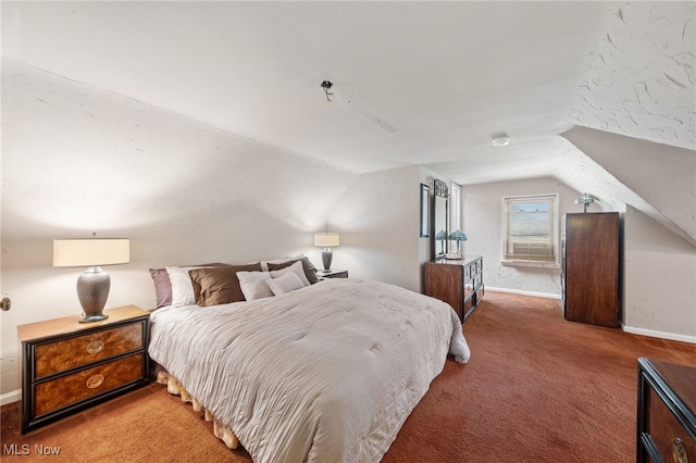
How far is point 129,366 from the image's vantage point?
2.08m

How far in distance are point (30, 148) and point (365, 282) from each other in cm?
293

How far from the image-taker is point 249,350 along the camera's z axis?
154cm

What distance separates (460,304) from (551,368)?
1237 mm

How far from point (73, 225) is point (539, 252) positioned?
21.9ft

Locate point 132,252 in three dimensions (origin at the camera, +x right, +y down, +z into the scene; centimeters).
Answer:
(-209, 21, 250)

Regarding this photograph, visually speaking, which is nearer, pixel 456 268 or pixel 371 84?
pixel 371 84

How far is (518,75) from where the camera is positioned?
1.68 meters

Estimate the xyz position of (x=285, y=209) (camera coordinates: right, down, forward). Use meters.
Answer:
(-0.97, -0.34, 3.99)

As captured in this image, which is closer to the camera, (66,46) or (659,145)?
(66,46)

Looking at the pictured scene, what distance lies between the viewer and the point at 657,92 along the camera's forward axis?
158cm

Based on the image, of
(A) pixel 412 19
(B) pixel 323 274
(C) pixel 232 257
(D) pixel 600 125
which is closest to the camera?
(A) pixel 412 19

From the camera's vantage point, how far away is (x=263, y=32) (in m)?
1.31

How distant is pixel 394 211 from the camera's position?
412 cm

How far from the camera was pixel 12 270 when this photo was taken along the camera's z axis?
1.92m

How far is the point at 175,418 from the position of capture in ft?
5.90

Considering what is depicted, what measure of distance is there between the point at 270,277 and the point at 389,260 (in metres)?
2.01

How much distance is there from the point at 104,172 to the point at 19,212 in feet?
1.94

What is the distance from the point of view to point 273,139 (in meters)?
2.84

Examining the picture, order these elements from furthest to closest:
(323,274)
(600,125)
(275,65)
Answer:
1. (323,274)
2. (600,125)
3. (275,65)

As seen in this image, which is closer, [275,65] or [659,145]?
[275,65]

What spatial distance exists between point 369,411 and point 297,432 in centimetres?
38

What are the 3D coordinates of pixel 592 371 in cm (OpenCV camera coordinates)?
(227, 130, 240)
